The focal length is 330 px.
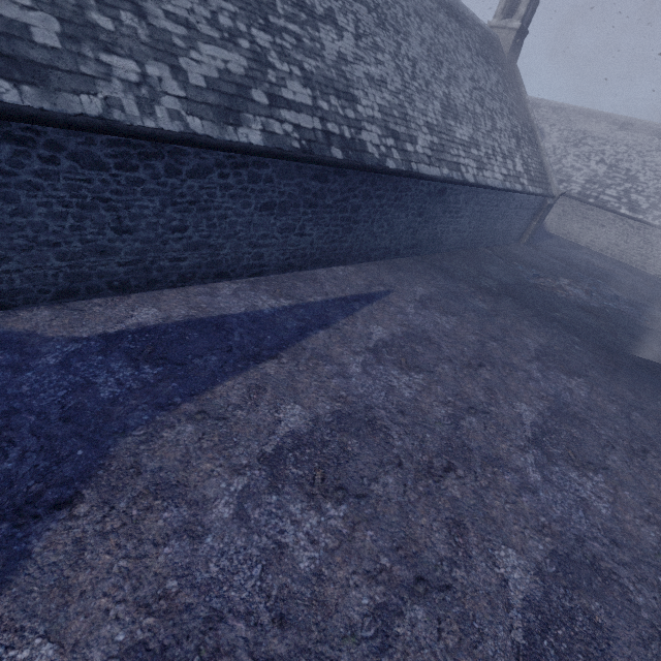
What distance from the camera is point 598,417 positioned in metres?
7.02

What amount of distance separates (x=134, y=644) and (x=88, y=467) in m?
1.80

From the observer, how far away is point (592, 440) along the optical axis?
6344mm

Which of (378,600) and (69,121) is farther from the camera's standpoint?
(69,121)

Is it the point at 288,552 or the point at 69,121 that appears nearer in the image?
the point at 288,552

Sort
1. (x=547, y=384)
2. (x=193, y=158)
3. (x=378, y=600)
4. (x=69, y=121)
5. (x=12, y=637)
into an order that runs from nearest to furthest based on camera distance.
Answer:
(x=12, y=637), (x=378, y=600), (x=69, y=121), (x=193, y=158), (x=547, y=384)

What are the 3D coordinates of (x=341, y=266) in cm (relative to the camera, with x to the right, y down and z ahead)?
(33, -193, 1003)

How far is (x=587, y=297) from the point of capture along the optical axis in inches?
559

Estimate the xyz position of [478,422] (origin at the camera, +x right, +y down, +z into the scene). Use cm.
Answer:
(265, 165, 591)

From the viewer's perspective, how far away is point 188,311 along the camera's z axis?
636cm

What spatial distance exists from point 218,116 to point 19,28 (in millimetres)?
2524

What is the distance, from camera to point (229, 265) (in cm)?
745

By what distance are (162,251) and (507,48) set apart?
22.4 metres

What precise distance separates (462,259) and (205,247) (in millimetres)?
10967

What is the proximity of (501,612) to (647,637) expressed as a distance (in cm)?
179

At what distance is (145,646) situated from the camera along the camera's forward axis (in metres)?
2.68

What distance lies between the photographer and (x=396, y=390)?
6035 mm

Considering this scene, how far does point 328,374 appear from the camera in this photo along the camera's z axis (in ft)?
19.5

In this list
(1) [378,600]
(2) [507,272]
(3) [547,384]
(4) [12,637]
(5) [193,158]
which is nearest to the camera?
(4) [12,637]

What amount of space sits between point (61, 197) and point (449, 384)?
7238 mm

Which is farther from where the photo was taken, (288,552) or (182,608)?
(288,552)

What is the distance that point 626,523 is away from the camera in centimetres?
495

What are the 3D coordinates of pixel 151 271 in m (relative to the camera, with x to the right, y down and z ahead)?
(-3.44, -1.14, 6.34)
